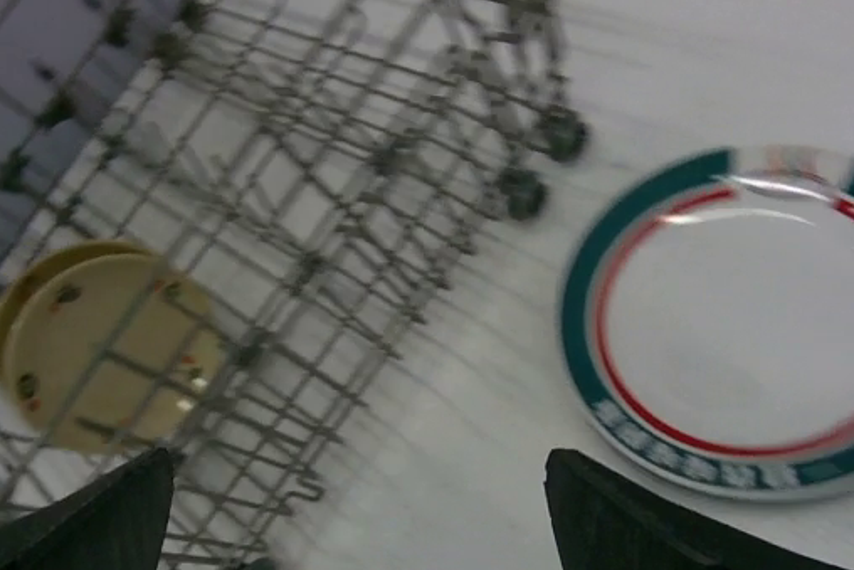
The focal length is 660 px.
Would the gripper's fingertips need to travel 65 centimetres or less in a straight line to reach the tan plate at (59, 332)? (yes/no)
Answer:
Yes
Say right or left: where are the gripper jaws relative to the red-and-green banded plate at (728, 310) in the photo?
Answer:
left
